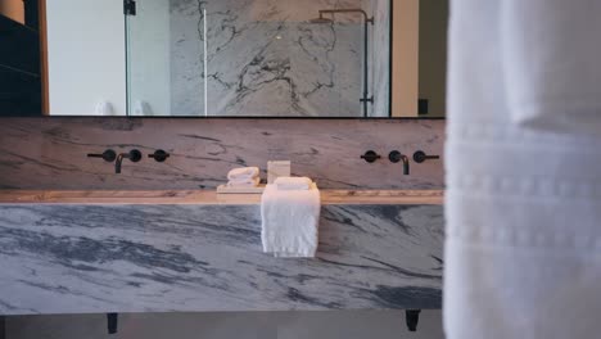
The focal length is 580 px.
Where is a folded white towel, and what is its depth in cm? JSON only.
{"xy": [290, 221], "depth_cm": 202.5}
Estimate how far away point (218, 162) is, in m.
2.588
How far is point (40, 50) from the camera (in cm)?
253.6
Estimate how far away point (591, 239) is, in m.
0.832
